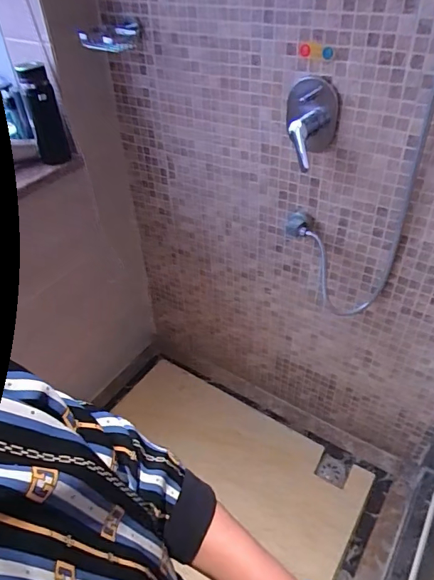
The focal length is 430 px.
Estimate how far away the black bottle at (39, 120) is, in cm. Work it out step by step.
Edge pixels: (29, 63), (58, 165)
Physical span ≈ 24.4 cm
Span in the image = √((58 - 29)² + (165 - 63)²) = 106 px
Depth = focal length × physical span / span in the image = 430 × 24.4 / 106 = 99.0 cm
